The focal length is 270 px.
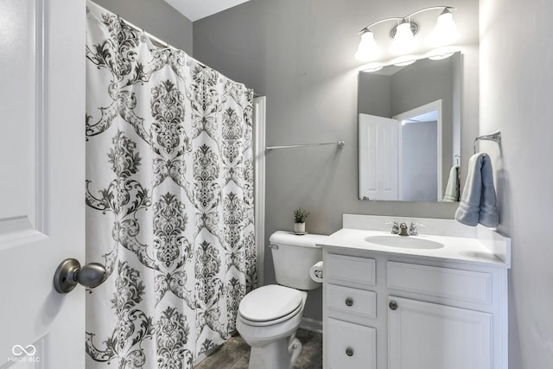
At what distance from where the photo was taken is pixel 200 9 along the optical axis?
2408 mm

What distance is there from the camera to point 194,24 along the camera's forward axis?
2570 mm

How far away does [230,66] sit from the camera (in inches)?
94.0

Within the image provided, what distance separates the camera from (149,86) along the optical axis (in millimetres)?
1328

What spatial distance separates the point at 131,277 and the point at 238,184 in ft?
3.04

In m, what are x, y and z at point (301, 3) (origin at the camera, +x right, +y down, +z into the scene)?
(0.19, -1.38, 2.08)

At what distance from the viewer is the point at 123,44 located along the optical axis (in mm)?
1203

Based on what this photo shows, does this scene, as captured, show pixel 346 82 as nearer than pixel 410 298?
No

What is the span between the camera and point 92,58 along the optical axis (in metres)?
1.07

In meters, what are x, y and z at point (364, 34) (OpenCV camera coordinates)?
(0.58, -0.99, 1.80)

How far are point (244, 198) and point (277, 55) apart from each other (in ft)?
3.80

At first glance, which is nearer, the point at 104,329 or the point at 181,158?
the point at 104,329

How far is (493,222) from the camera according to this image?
1.19 metres

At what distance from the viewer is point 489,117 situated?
1.36m

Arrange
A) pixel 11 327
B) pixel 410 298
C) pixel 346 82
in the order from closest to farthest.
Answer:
pixel 11 327 < pixel 410 298 < pixel 346 82

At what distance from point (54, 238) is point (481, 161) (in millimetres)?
1521

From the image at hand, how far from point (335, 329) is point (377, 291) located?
311mm

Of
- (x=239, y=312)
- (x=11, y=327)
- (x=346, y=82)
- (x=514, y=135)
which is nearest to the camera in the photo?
(x=11, y=327)

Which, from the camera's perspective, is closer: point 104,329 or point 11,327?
point 11,327

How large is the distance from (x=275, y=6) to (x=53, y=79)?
2098mm

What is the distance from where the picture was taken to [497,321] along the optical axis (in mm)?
1108

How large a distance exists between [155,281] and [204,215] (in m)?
0.47

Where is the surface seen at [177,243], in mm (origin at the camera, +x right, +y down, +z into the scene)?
(-524, 311, 1446)
